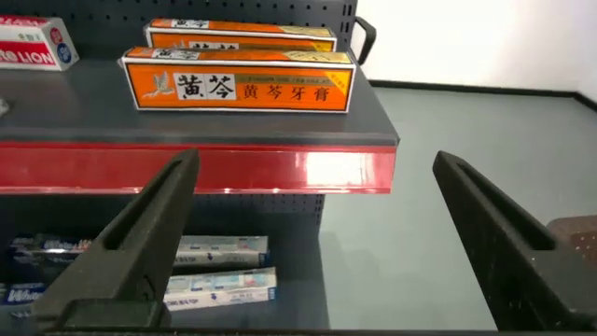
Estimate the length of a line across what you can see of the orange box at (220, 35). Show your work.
Actual size ≈ 19.3 cm
Opposite edges: (145, 32), (335, 40)
Size in the image = √((335 - 145)² + (40 - 32)²) = 190 px
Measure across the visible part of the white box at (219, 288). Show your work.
Actual size ≈ 6.3 cm
Opposite edges: (218, 273), (221, 305)
Size in the image = √((221 - 218)² + (305 - 273)²) = 32 px
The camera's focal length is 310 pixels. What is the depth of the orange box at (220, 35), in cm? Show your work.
Distance = focal length × actual size / size in the image = 310 × 19.3 / 190 = 31.5 cm
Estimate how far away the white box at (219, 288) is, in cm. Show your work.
Distance = focal length × actual size / size in the image = 310 × 6.3 / 32 = 61.0 cm
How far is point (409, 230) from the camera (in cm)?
149.0
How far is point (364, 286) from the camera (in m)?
1.27
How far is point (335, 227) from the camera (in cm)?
143.7
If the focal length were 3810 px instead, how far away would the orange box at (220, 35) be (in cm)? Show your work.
Distance = focal length × actual size / size in the image = 3810 × 19.3 / 190 = 387.0 cm
